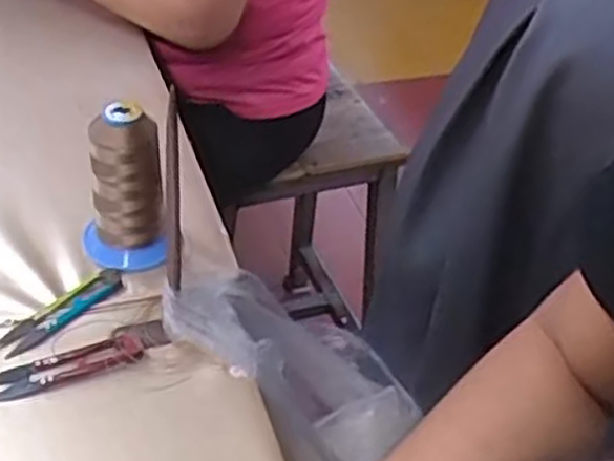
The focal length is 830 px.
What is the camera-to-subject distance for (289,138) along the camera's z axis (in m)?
1.043

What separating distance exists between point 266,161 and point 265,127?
50 millimetres

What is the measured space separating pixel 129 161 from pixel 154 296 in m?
0.094

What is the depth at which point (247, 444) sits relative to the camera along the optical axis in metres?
0.483

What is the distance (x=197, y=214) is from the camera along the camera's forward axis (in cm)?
61.7

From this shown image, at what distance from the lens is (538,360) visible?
419 millimetres

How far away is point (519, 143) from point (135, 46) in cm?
45.7

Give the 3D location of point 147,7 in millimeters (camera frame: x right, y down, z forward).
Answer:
(-155, -215, 807)

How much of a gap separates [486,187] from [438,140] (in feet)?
0.188

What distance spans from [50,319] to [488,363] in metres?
0.273

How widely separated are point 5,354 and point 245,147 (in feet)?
1.826

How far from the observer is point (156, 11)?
2.659ft

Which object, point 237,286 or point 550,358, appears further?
point 237,286

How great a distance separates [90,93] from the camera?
77.4cm

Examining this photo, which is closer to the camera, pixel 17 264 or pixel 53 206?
pixel 17 264

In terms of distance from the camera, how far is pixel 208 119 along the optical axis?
0.965 m

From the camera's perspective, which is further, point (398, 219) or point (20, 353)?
point (398, 219)

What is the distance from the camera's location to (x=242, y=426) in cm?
49.3

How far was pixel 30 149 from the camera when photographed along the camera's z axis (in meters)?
0.694

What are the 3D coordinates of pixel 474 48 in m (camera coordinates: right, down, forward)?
(0.102, -0.113, 0.559)

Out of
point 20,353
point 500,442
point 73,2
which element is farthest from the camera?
point 73,2

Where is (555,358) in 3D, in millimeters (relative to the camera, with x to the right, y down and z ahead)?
(115, 61, 416)

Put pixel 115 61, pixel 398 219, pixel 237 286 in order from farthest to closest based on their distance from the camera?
1. pixel 115 61
2. pixel 398 219
3. pixel 237 286
